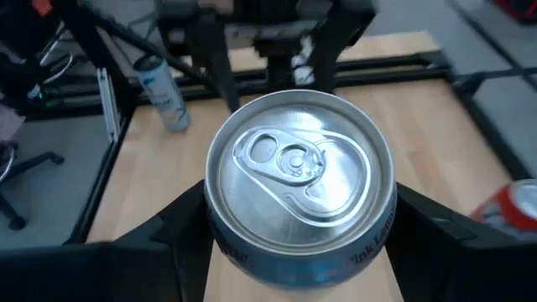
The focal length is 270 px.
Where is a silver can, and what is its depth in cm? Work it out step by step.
Location: (300, 194)
Endpoints: (205, 189), (394, 189)
Apparent size = 394 − 205 = 189 px
Actual size ≈ 5.4 cm
Distance from the camera = focal length × actual size ÷ apparent size = 270 × 5.4 ÷ 189 = 7.7 cm
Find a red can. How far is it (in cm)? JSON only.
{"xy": [508, 212], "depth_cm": 31.4}
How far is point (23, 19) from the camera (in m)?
2.120
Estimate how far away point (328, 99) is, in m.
0.090
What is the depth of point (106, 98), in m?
0.566
